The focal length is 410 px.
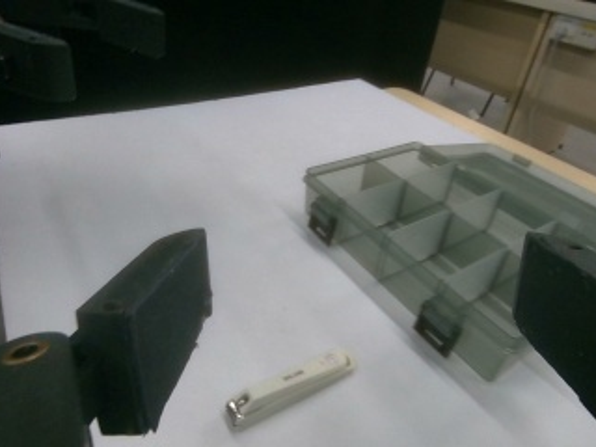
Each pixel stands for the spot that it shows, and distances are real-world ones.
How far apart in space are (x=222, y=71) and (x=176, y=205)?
0.784 meters

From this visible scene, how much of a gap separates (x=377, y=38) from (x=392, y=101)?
0.795m

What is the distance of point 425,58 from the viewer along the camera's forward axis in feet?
4.689

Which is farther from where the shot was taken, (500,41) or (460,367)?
(500,41)

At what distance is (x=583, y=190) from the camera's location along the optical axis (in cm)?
39.1

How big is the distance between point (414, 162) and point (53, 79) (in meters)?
0.296

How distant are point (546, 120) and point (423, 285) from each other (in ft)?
6.115

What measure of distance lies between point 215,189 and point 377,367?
0.217 meters

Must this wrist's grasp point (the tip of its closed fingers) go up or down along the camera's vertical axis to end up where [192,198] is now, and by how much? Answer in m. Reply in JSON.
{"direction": "up", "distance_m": 0.028}

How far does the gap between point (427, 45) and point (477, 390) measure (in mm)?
1423

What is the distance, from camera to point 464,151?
42.4cm

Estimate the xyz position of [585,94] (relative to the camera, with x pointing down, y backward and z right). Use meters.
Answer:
(-0.470, -1.390, 1.043)

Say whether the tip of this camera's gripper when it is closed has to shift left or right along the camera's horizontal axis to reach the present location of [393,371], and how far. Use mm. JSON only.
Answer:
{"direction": "right", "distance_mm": 38}

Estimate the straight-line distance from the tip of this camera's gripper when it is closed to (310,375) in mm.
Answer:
124

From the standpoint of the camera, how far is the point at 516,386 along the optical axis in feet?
0.726

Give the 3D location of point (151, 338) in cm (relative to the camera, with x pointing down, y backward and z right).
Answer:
(1.9, -6.9, -2.4)

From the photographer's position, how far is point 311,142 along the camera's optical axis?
1.504 feet

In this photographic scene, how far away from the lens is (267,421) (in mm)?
201

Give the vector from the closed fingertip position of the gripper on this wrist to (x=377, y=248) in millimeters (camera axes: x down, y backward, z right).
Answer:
(10, -157, 37)

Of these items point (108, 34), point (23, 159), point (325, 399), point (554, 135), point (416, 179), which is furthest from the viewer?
point (554, 135)

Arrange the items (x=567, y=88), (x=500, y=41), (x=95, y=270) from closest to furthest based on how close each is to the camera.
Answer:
(x=95, y=270), (x=567, y=88), (x=500, y=41)

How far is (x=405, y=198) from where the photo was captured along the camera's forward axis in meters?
0.324

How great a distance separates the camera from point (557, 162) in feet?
1.659

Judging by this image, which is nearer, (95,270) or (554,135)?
(95,270)

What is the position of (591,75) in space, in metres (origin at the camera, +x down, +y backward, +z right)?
(-0.525, -1.357, 1.040)

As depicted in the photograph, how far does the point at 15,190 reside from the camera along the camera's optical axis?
34.8 cm
